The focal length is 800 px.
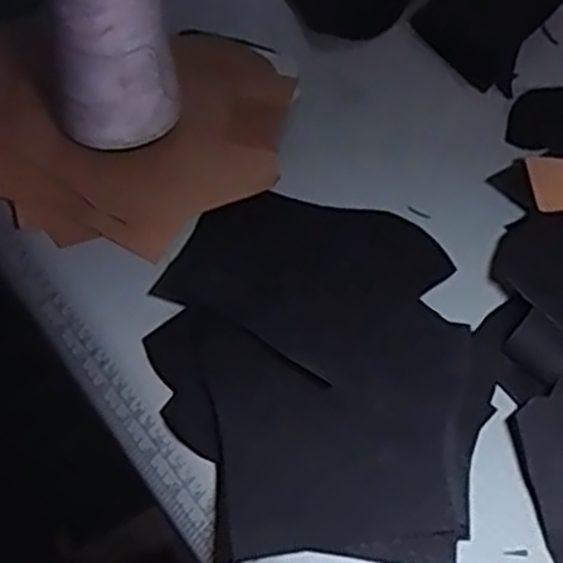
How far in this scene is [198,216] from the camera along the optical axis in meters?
0.53

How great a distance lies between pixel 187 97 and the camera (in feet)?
1.88

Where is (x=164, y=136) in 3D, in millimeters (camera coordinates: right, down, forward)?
(-82, -101, 551)

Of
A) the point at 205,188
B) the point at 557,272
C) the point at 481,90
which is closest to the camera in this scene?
the point at 557,272

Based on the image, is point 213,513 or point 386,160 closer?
point 213,513

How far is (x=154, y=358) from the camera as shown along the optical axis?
0.47 meters

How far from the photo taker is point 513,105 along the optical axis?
61.0 centimetres

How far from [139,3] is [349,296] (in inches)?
8.51

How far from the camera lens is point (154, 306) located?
48.6cm

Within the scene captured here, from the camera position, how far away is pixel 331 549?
408 mm

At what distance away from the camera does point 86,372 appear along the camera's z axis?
47.3 centimetres

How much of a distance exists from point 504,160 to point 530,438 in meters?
0.23

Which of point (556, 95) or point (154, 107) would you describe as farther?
point (556, 95)

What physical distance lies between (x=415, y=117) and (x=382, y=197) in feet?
0.27

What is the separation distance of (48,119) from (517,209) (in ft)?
1.07

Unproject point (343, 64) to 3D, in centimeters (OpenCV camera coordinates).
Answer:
(4.7, -16.8, 62.3)

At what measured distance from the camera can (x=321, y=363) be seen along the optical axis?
17.86 inches

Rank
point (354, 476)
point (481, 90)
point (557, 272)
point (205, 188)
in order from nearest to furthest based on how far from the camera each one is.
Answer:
point (354, 476) → point (557, 272) → point (205, 188) → point (481, 90)

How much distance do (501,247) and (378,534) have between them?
215 millimetres

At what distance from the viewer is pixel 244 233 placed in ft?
1.70

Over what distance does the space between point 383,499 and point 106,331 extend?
191 millimetres

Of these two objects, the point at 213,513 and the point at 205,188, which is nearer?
the point at 213,513

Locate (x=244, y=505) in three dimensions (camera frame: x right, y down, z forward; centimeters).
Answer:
(-1.9, 11.6, 41.2)
